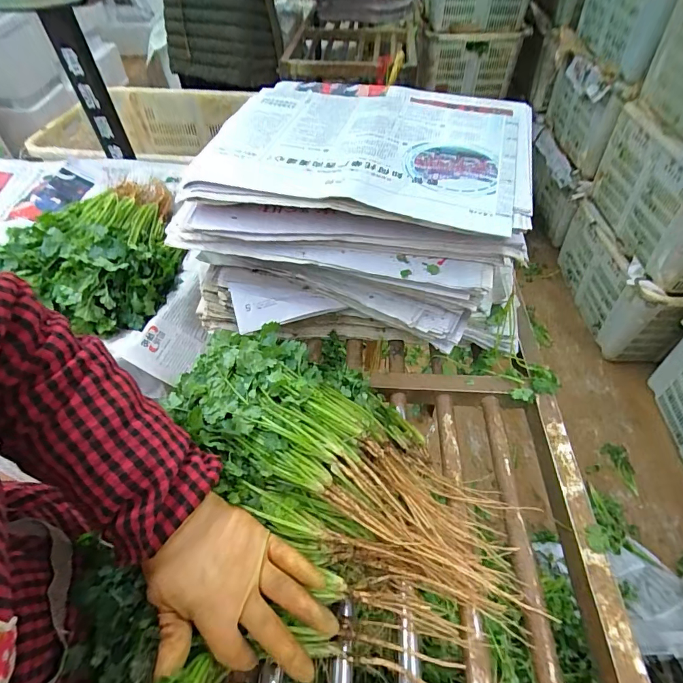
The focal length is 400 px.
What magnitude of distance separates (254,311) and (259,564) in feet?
1.05

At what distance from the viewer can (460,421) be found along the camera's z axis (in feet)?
4.78

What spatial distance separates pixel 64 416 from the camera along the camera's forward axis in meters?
0.29

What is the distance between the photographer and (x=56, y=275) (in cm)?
56.5

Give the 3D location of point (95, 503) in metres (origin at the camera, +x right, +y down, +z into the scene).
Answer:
(-0.183, 0.121, 0.300)

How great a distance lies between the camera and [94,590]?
1.195 ft

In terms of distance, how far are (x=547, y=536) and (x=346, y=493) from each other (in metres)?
1.08

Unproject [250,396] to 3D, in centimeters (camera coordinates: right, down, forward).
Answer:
(-8.9, 5.3, 39.2)

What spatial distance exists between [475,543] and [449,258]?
12.19 inches

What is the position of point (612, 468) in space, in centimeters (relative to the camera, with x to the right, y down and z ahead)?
(88.4, 41.4, 131.7)

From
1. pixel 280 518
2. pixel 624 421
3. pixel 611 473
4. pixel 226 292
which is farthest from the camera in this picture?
pixel 624 421

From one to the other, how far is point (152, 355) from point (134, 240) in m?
0.19

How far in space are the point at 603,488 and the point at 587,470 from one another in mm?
64

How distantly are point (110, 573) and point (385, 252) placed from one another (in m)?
0.43

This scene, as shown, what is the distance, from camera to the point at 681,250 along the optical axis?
3.894 ft

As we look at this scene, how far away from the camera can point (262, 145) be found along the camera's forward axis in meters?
0.52

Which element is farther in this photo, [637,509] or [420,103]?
[637,509]

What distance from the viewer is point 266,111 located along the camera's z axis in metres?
0.59

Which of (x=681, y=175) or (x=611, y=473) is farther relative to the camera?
(x=611, y=473)

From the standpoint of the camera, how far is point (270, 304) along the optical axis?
0.55m

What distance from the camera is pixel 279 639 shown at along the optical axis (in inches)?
12.26

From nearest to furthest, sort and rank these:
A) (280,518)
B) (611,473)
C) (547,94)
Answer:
(280,518)
(611,473)
(547,94)

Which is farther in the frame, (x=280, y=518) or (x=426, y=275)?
(x=426, y=275)
